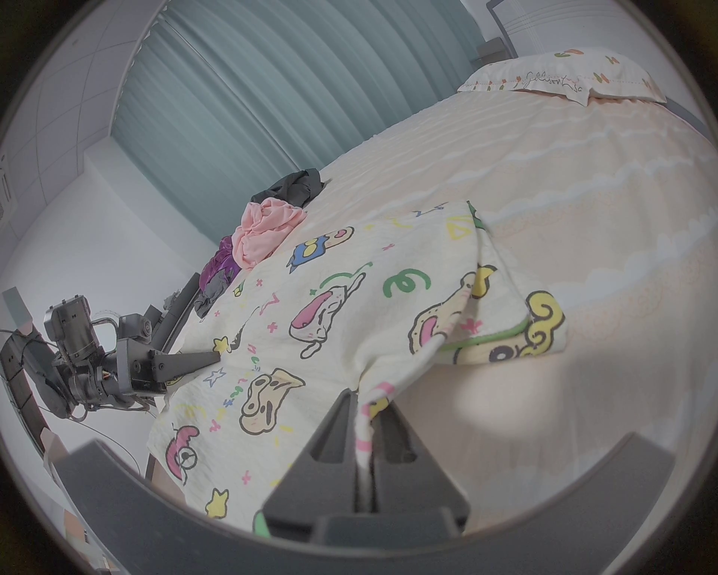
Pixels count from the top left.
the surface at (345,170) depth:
56.3 cm.
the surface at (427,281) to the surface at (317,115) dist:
159.5 cm.
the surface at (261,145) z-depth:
123.8 cm.
